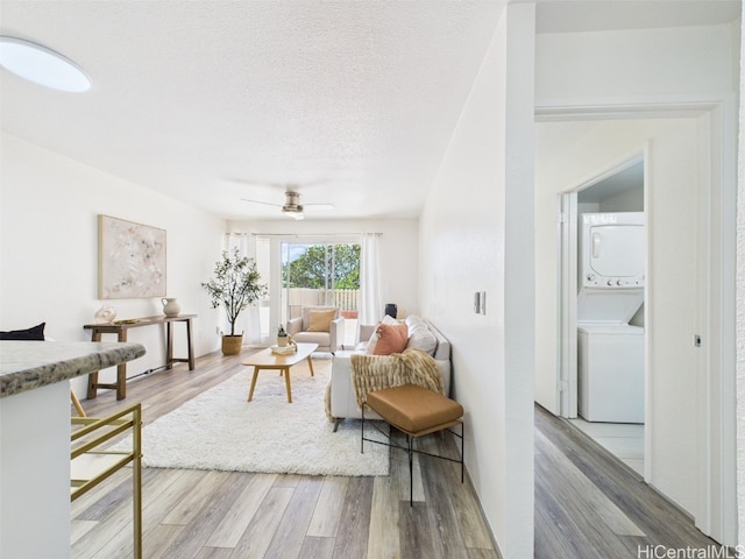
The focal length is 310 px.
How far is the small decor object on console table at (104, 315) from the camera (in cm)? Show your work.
Edge pixels: (94, 314), (116, 314)
True size: about 23.3 cm
Apparent size = 116 - 94 = 22 px
Distance = focal length * true size / apparent size = 310 * 23.3 / 22 = 328.3 cm
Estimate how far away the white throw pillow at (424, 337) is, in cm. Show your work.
Edge pixels: (423, 321), (423, 351)
True size: about 26.1 cm
Apparent size = 351 - 321 = 30 px
Distance = focal length * true size / apparent size = 310 * 26.1 / 30 = 269.7 cm
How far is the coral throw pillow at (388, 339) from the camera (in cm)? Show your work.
Edge pixels: (376, 339), (408, 339)
True size: about 27.5 cm
Apparent size = 408 - 376 = 32 px
Distance = focal length * true size / apparent size = 310 * 27.5 / 32 = 266.4 cm
